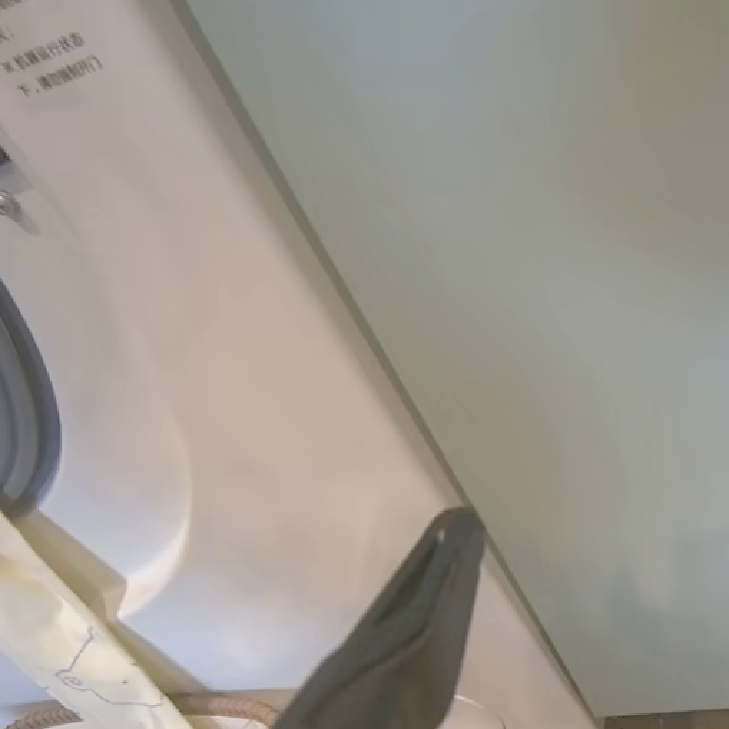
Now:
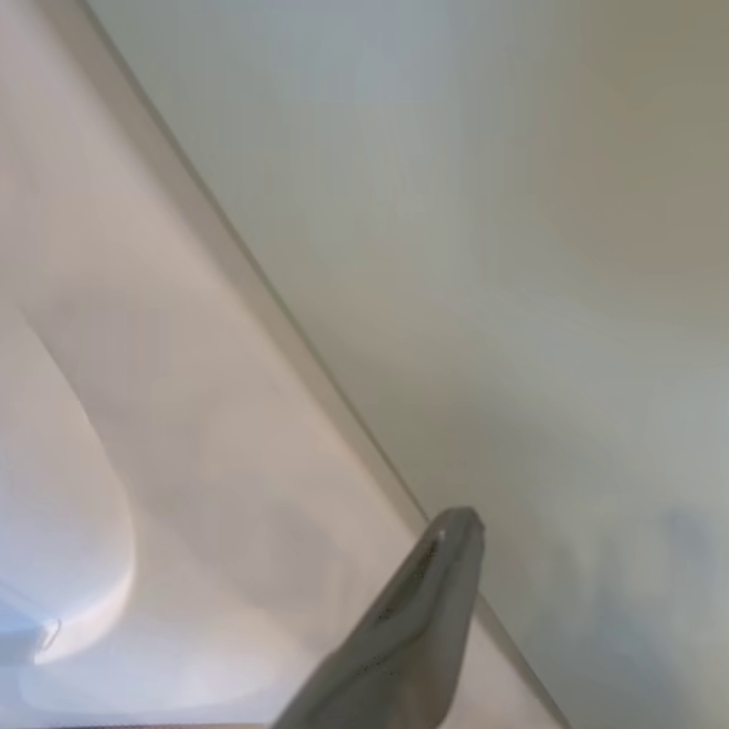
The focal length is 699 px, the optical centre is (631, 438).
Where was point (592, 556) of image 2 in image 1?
[602, 517]
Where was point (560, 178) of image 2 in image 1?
[585, 179]
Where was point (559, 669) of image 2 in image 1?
[569, 629]
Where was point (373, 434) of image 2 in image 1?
[414, 403]
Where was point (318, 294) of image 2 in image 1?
[377, 277]
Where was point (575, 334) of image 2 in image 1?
[593, 312]
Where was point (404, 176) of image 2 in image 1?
[456, 178]
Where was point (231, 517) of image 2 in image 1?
[281, 481]
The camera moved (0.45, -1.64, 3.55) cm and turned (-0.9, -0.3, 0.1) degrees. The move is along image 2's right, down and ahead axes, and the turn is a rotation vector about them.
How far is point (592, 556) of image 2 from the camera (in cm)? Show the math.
Same point in image 1: (602, 517)
Lens distortion: small
Without the rotation = (602, 517) rotated by (0.9, 0.3, -0.1) degrees = (606, 506)
Shift in y = 506 − 556 = -50 px
Pixels from centre = 506 − 438 = 68 px
Depth = (focal length × move down − pixels from centre × move ahead) ÷ shift = (699 × (-1.64) − 68 × 3.55) ÷ (-50) = (-1146.36 − 241.4) ÷ (-50) = -1387.76 ÷ (-50) = 27.8 cm
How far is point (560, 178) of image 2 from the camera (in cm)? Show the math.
Same point in image 1: (585, 179)
Lens distortion: small
Without the rotation = (585, 179) rotated by (0.9, 0.3, -0.1) degrees = (588, 167)
Shift in x = 588 − 560 = 28 px
Pixels from centre = 588 − 631 = -43 px
Depth = (focal length × move right − pixels from centre × move ahead) ÷ shift = (699 × 0.45 − (-43) × 3.55) ÷ 28 = (314.55 − (-152.65)) ÷ 28 = 467.2 ÷ 28 = 16.7 cm
